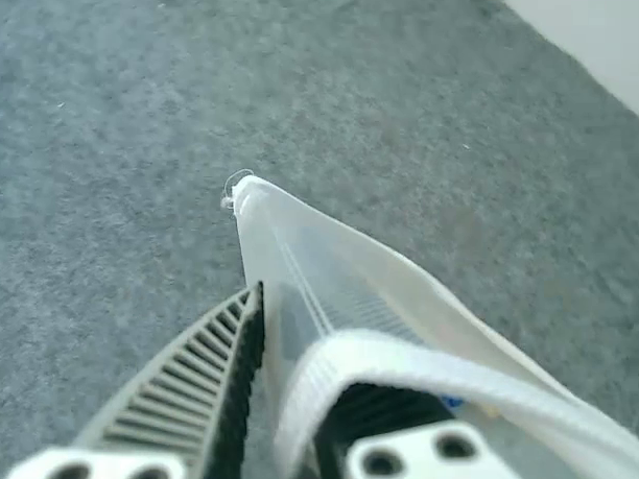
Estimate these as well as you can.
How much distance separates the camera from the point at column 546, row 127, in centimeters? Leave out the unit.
40.7

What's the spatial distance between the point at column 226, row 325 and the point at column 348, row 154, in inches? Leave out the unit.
10.2

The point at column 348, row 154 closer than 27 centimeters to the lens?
No

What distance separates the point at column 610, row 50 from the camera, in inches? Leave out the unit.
16.4

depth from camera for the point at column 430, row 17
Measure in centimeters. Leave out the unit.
42.6

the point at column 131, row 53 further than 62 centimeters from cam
No

